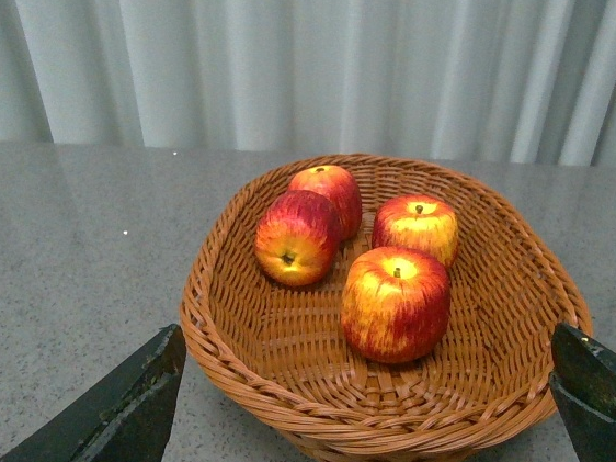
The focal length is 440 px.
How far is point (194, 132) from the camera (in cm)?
71.1
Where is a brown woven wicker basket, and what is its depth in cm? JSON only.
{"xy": [264, 339], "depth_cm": 29.8}
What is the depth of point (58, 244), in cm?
42.9
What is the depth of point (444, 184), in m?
0.43
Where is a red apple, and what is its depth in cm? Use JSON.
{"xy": [333, 182], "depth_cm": 37.8}
